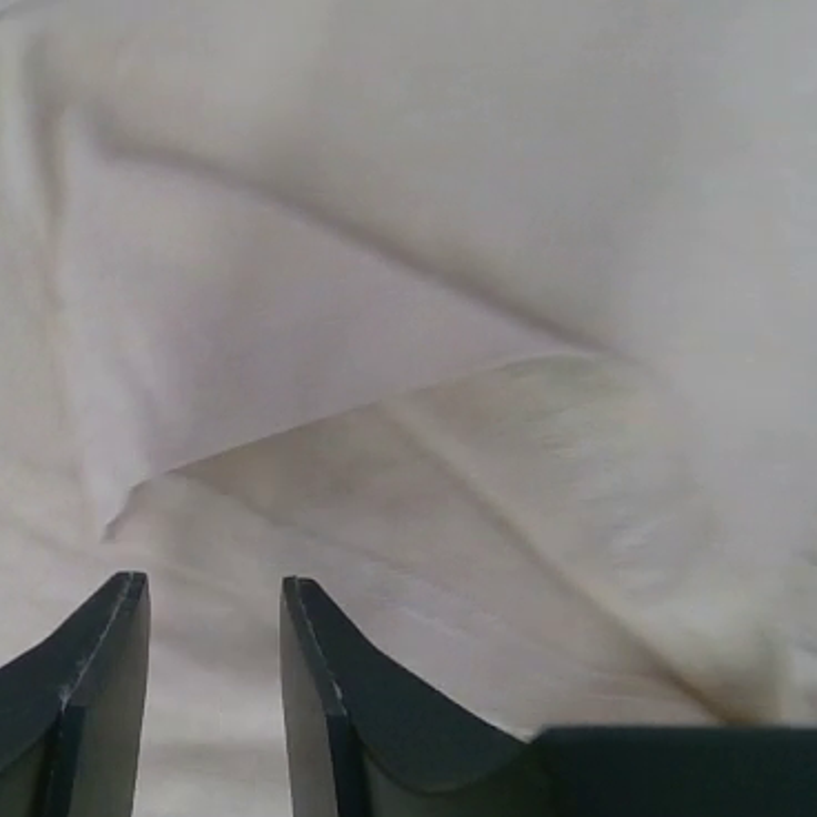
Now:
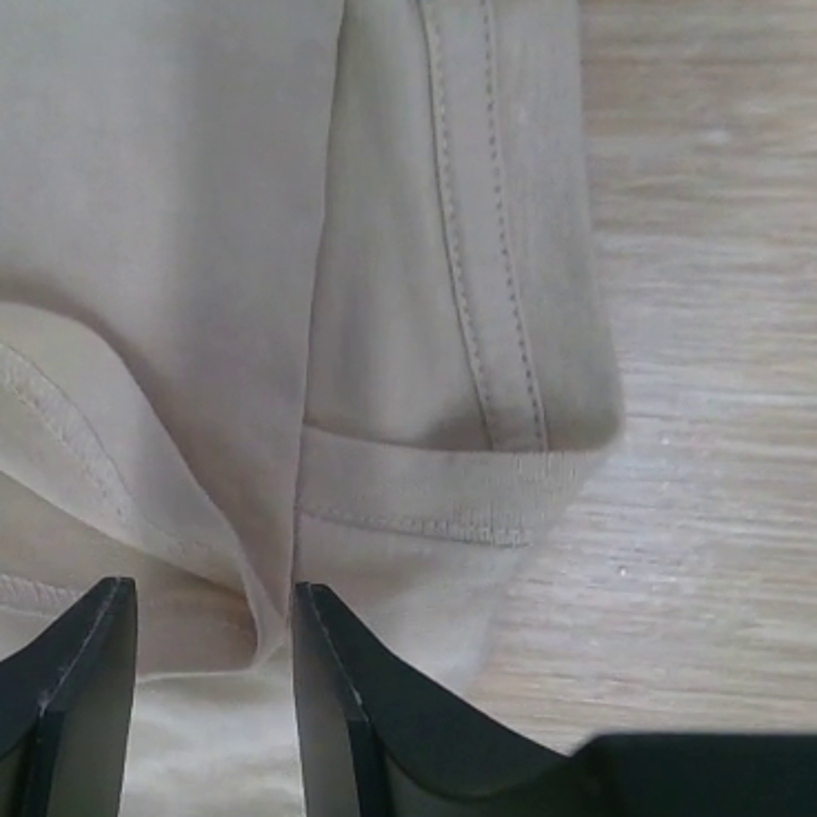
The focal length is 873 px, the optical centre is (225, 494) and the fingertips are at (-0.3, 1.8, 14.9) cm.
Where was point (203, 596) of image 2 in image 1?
[663, 689]
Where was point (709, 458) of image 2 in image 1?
out of view
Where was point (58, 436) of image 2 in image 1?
[584, 496]
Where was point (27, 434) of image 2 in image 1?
[549, 494]
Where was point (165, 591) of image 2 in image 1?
[627, 675]
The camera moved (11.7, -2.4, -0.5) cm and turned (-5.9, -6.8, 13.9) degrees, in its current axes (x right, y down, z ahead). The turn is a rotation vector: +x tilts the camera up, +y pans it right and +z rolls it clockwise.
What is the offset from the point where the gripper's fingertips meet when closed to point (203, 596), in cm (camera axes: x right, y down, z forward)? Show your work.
In image 1: (663, 689)
Lens distortion: small
With the camera's turn undone = (663, 689) rotated by (5.9, 6.8, -13.9) degrees = (821, 478)
Parallax in x = 821 - 203 = 618 px
Pixels from centre = 821 - 225 = 596 px
Depth = (focal length * move right - pixels from centre * move ahead) / parallax = (873 * 11.7 - 596 * (-0.5)) / 618 = (10214.1 - (-298)) / 618 = 10512.1 / 618 = 17.0 cm
Right of the camera = (x - centre x) * depth / focal length = (203 - 225) * 17.0 / 873 = -0.4 cm
Down from the camera = (y - centre y) * depth / focal length = (596 - 494) * 17.0 / 873 = 2.0 cm
Offset = (right, down, depth) - fingertips = (-0.4, 2.0, 17.0) - (-0.3, 1.8, 14.9) = (-0.1, 0.2, 2.1) cm
Would closing now pinch that exact spot? maybe
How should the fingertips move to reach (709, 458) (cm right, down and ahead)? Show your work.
In image 1: out of view, so can't triangulate
Depth by eye ~ 15.9 cm
Right of the camera = (x - centre x) * depth / focal length = (709 - 225) * 15.9 / 873 = 8.8 cm
Down from the camera = (y - centre y) * depth / focal length = (458 - 494) * 15.9 / 873 = -0.7 cm
Offset = (right, down, depth) - fingertips = (8.8, -0.7, 15.9) - (-0.3, 1.8, 14.9) = (9.1, -2.5, 1.0) cm
Would closing now pinch that exact spot? no
